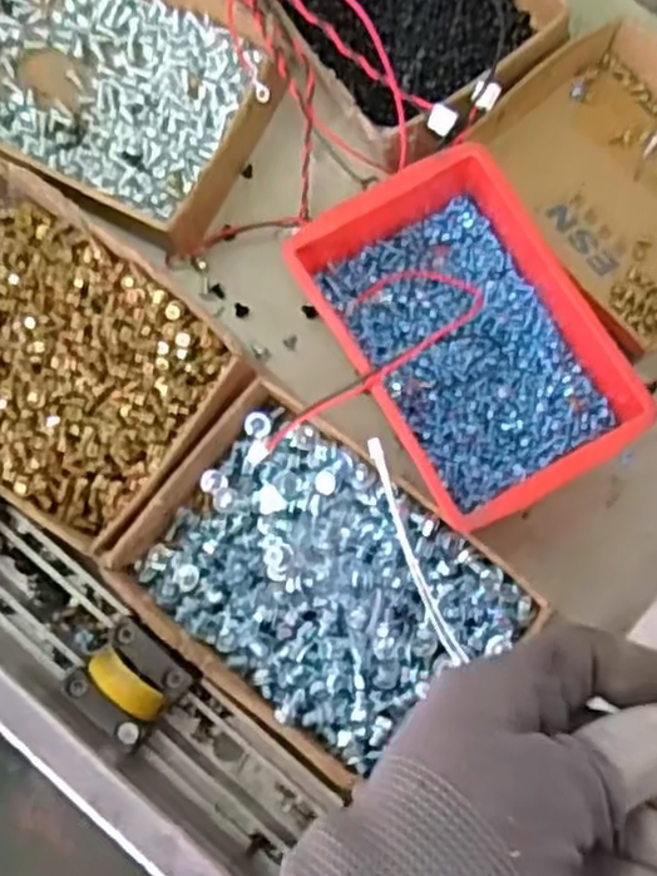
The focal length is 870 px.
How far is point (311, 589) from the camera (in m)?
0.467
